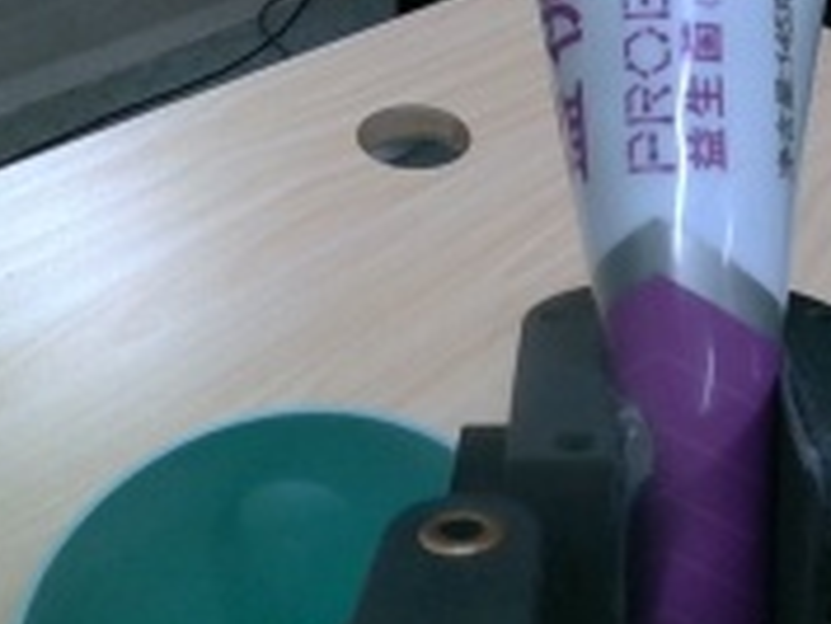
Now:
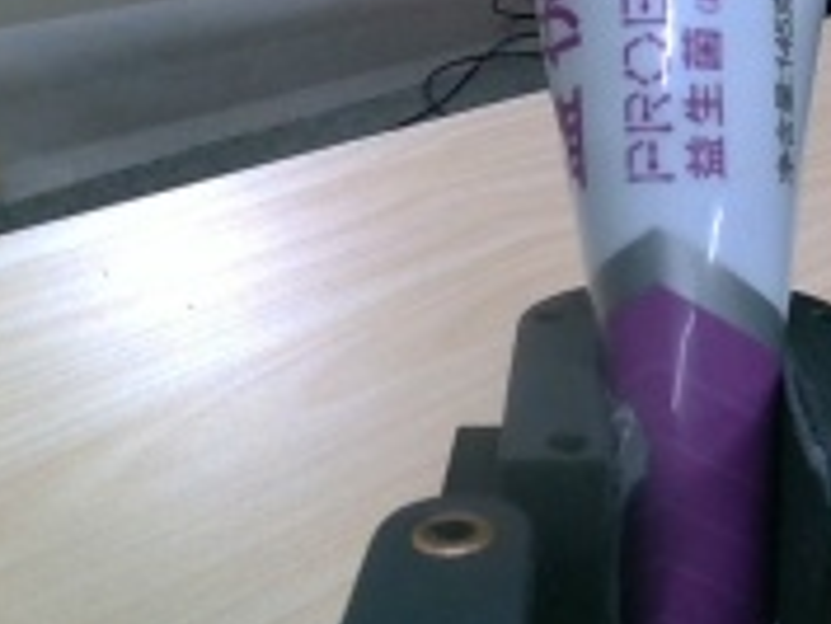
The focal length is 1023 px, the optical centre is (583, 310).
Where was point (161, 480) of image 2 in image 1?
[1, 417]
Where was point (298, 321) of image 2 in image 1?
[104, 277]
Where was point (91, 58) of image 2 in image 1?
out of view
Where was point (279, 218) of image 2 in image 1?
[81, 190]
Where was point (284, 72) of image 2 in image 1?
[110, 18]
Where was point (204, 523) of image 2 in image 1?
[39, 444]
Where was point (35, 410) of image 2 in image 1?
out of view
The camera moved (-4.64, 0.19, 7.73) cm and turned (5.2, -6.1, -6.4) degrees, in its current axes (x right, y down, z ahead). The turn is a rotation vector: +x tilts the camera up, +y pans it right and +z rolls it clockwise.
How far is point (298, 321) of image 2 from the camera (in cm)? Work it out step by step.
Match in image 1: (104, 277)
Lens distortion: small
With the camera's turn undone = (104, 277) rotated by (-5.2, 6.1, 6.4) degrees = (232, 324)
Parallax in x = 232 − 298 = -66 px
Pixels from centre = 232 − 583 = -351 px
Depth = (focal length × move right − pixels from centre × move ahead) / parallax = (1023 × (-4.64) − (-351) × 7.73) / (-66) = (-4746.72 − (-2713.23)) / (-66) = -2033.49 / (-66) = 30.8 cm
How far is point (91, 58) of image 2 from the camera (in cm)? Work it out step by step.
Match in image 1: out of view, so can't triangulate
Depth ≈ 172.8 cm
